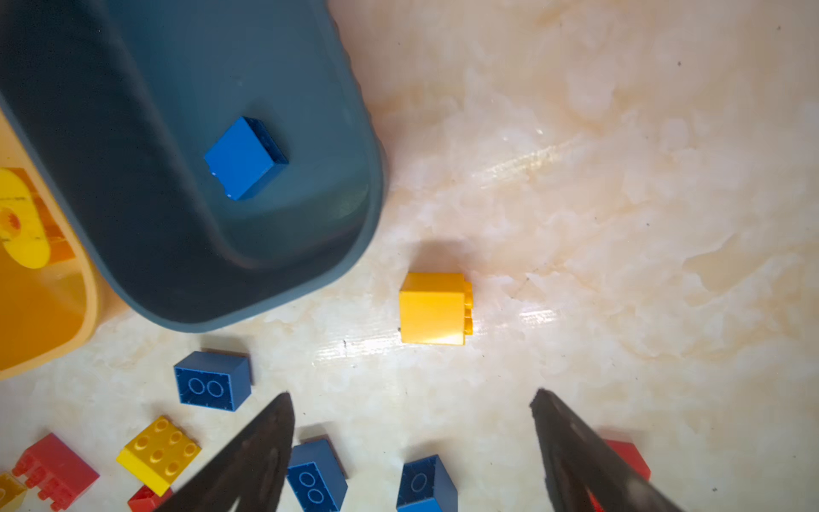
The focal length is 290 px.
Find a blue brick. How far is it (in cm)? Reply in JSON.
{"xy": [211, 376], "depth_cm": 22.0}
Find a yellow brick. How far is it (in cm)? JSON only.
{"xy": [160, 452], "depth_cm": 24.4}
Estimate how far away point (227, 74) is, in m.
0.181
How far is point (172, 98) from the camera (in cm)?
18.9
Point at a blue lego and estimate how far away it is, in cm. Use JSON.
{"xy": [245, 161], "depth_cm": 17.5}
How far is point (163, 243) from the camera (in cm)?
17.7
